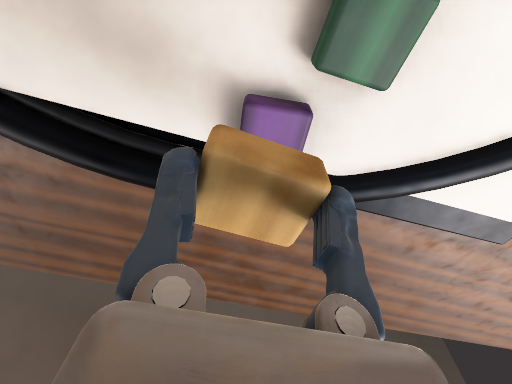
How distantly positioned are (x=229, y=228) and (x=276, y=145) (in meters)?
0.050

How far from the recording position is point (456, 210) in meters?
0.300

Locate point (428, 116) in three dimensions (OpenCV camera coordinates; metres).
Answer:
(0.149, -0.065, 0.209)

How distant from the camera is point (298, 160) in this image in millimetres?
117

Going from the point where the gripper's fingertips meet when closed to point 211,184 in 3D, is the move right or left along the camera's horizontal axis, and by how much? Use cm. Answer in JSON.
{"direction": "left", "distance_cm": 2.2}

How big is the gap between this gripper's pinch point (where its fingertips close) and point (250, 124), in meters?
0.084

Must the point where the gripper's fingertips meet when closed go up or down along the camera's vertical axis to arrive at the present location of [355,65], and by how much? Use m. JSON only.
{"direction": "up", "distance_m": 0.082}

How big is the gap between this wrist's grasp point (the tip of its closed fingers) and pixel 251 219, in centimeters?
1.8

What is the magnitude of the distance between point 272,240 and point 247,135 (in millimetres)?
58

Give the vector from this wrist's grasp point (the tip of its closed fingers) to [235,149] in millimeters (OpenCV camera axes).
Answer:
(-11, -15, -19)

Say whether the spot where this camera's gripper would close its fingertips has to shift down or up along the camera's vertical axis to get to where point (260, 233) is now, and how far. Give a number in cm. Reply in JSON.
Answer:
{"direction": "down", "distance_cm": 2.6}

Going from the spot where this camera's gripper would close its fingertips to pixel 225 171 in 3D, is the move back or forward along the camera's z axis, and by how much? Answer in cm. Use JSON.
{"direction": "back", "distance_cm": 1.7}

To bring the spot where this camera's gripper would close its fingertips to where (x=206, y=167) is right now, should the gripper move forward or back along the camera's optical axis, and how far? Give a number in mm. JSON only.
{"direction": "back", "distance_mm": 18}

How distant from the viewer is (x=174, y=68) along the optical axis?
191 millimetres

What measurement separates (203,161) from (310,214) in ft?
0.190

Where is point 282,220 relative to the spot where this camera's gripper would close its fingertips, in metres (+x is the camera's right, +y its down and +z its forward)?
(0.011, 0.018, 0.000)

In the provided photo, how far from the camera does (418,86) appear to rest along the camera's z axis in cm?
19.4

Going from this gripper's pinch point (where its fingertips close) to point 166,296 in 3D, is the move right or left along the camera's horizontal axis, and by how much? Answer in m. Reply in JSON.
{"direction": "left", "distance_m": 0.024}

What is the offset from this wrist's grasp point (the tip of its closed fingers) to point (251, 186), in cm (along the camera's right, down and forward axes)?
(-0.4, 0.1, -1.3)

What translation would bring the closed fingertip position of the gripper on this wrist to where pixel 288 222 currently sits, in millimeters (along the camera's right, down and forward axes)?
(15, 19, 1)
